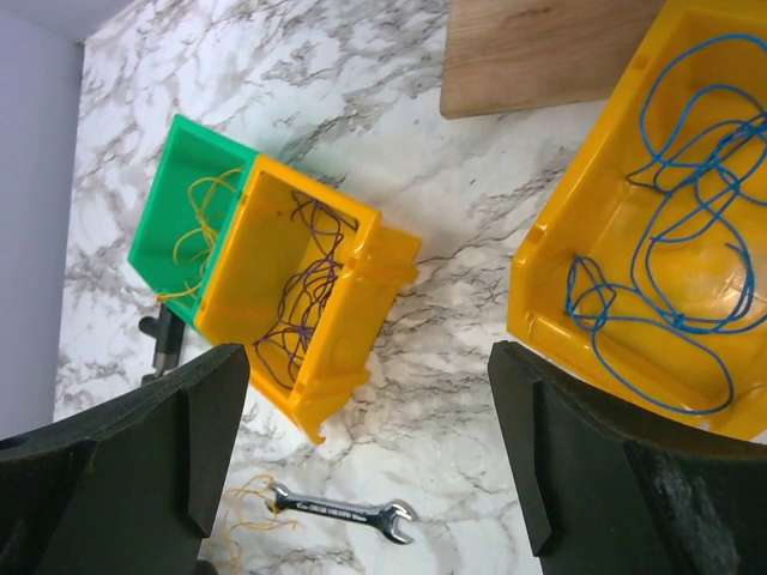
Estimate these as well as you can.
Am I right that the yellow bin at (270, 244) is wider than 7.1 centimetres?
Yes

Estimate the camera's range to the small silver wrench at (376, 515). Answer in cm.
35.1 centimetres

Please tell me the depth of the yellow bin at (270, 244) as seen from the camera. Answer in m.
0.373 metres

